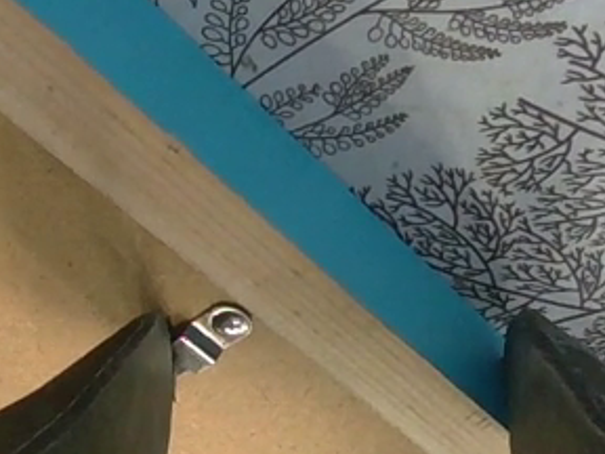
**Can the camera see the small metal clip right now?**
Yes.

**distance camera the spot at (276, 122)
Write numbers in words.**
Thirteen centimetres.

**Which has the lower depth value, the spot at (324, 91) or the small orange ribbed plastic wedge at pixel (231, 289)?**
Not in view.

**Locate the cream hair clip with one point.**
Not in the image.

